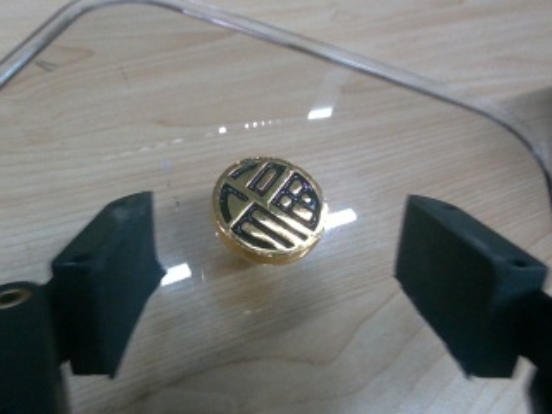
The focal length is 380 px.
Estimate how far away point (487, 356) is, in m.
0.07
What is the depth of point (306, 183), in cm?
11.0
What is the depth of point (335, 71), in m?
0.19
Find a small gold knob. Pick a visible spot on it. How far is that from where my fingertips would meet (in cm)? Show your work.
Where the fingertips would meet: pixel (275, 232), depth ≈ 11.4 cm
Small gold knob: pixel (269, 207), depth ≈ 10.4 cm
Ahead = object depth − fingertip depth = 10.4 − 11.4 = -1.0 cm
Right of the fingertips ≈ -0.2 cm
Down from the fingertips ≈ -0.7 cm
Distance = √(ahead² + right² + down²) = √((-1.0)² + (-0.2)² + (-0.7)²) = 1.2 cm
